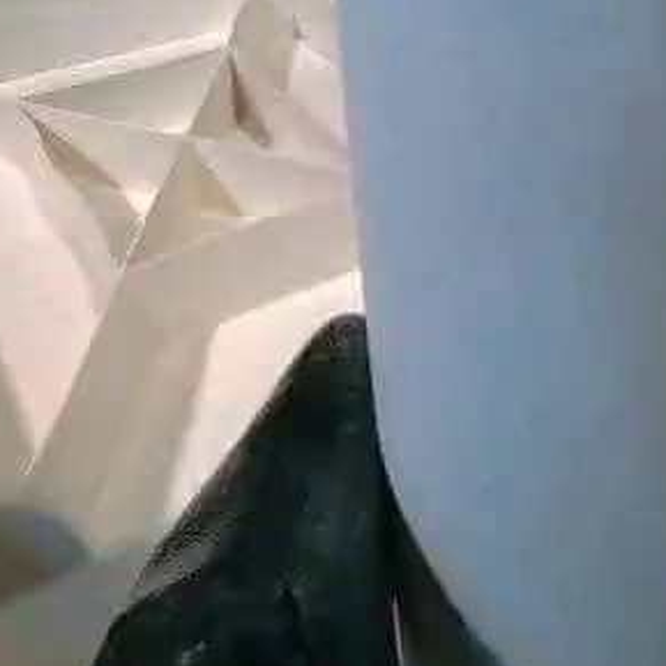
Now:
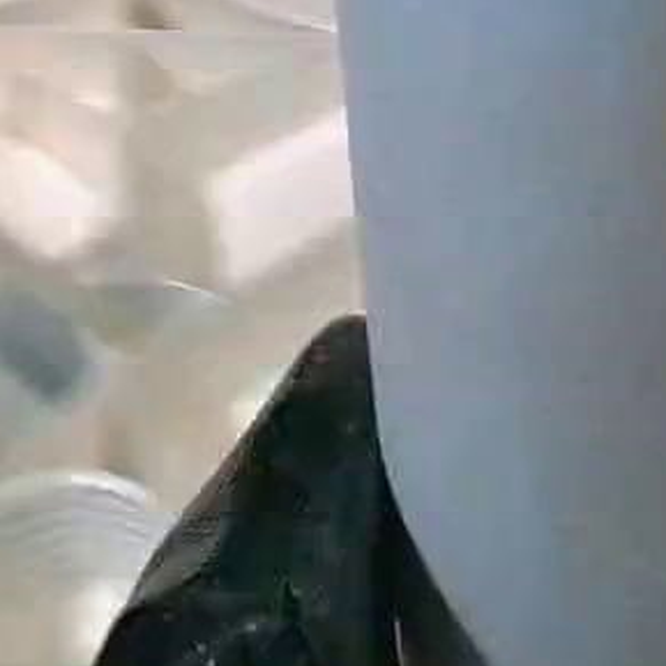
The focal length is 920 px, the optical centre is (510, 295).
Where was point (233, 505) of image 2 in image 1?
on the gripper
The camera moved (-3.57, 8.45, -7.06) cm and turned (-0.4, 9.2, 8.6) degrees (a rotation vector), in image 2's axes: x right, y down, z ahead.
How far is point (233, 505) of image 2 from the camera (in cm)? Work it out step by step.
Match in image 1: it moves with the camera, so can't triangulate
Depth by eye ~ 6.4 cm
